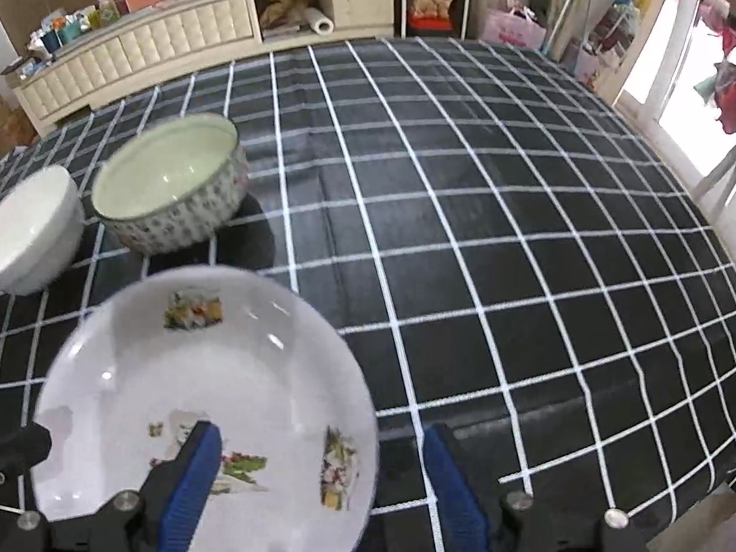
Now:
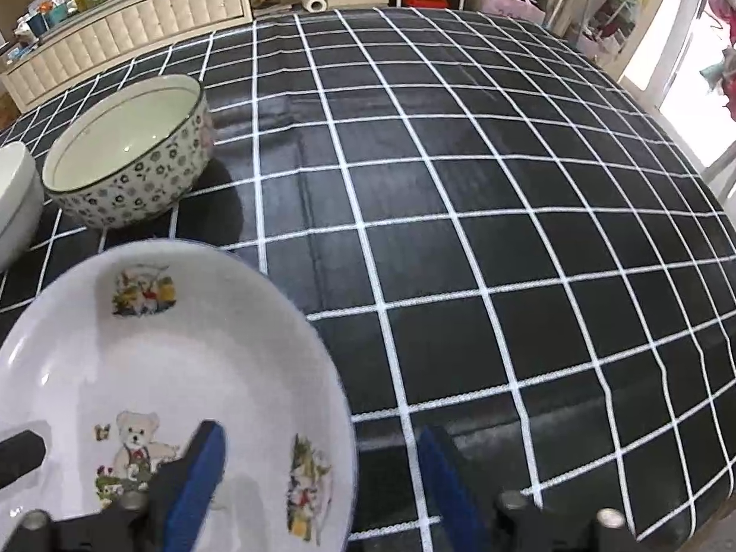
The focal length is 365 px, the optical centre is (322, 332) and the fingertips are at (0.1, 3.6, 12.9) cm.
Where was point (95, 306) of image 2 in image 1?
[149, 321]
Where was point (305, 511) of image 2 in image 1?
[336, 486]
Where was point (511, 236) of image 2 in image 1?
[505, 261]
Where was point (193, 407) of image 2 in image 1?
[240, 407]
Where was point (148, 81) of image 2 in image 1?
[186, 118]
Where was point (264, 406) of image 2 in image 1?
[300, 405]
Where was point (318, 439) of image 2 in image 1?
[347, 430]
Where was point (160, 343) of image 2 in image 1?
[209, 352]
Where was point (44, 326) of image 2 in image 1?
[99, 338]
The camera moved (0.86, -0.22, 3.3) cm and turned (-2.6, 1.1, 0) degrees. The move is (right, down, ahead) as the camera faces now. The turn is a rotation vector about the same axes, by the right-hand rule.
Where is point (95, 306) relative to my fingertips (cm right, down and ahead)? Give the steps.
In image 1: (149, 321)
Lens distortion: too large to triangulate
Depth ≈ 14.7 cm
Right of the camera ≈ -10.6 cm
Down from the camera ≈ -1.2 cm
From the fingertips = (right, down, depth) - fingertips = (-10.6, -1.2, 14.7) - (0.1, 3.6, 12.9) = (-10.7, -4.8, 1.8) cm
Would closing now pinch that exact spot? no
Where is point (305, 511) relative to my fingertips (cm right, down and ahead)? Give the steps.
In image 1: (336, 486)
Lens distortion: too large to triangulate
Depth ≈ 11.0 cm
Right of the camera ≈ -0.5 cm
Down from the camera ≈ 5.9 cm
From the fingertips = (right, down, depth) - fingertips = (-0.5, 5.9, 11.0) - (0.1, 3.6, 12.9) = (-0.6, 2.3, -1.9) cm
Would closing now pinch that exact spot? maybe
